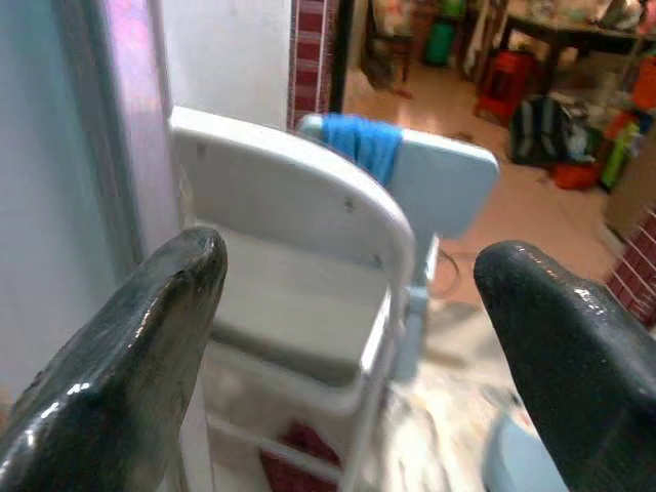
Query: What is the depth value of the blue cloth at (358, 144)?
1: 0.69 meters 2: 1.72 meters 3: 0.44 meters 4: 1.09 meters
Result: 1
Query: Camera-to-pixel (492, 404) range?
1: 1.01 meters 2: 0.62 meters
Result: 1
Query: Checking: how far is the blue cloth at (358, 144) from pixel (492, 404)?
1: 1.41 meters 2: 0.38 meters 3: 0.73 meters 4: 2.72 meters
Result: 3
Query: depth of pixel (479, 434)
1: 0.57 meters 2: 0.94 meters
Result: 2
